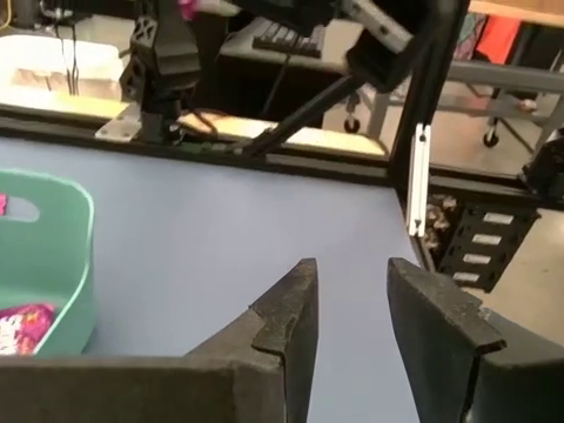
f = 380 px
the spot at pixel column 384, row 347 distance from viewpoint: 13.4 inches
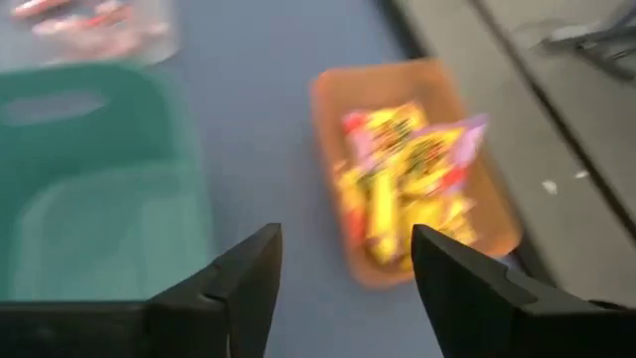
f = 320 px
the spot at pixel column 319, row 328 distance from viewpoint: 10.3 inches
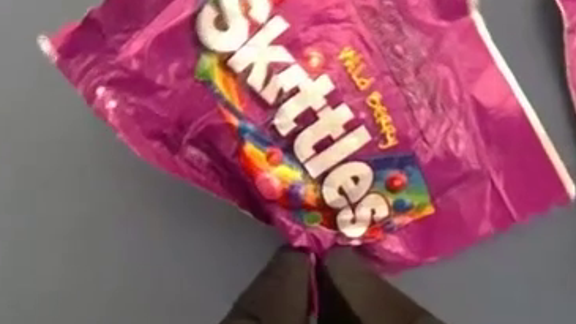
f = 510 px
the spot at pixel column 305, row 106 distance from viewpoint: 3.5 inches
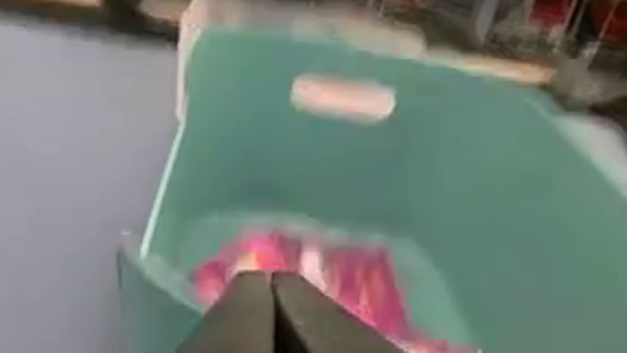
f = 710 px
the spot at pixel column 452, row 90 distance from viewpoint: 16.2 inches
